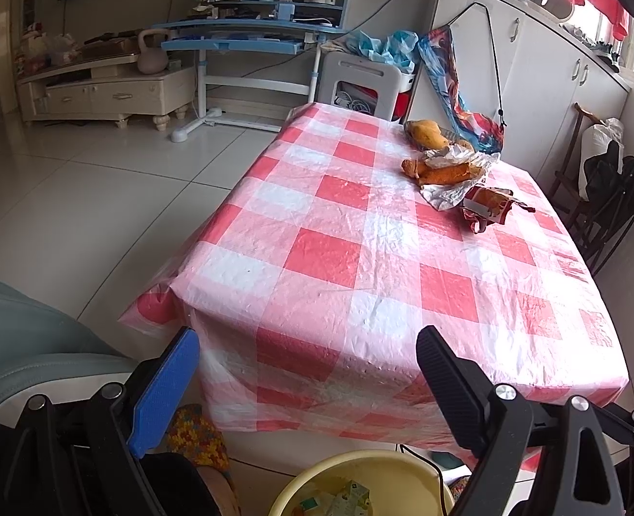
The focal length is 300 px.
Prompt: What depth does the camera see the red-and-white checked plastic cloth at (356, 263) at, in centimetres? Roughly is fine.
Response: Around 25 centimetres.

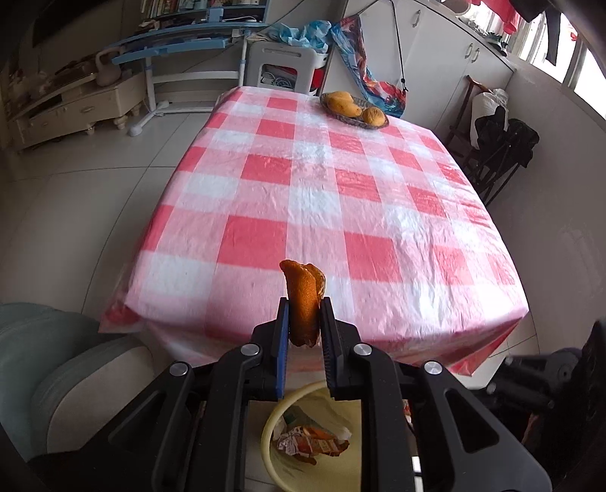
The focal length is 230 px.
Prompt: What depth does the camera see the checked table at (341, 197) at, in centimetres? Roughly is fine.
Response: Around 26 centimetres.

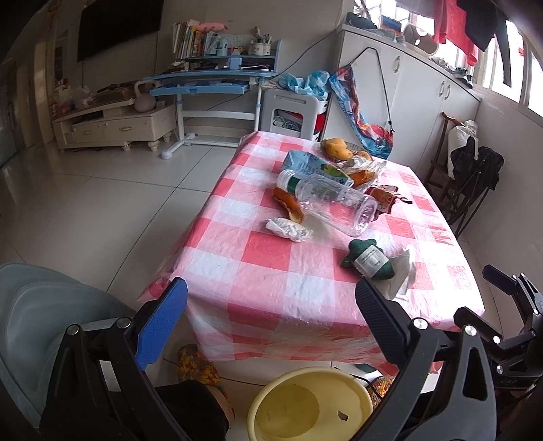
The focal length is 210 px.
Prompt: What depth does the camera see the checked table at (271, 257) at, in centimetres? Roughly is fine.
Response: Around 25 centimetres.

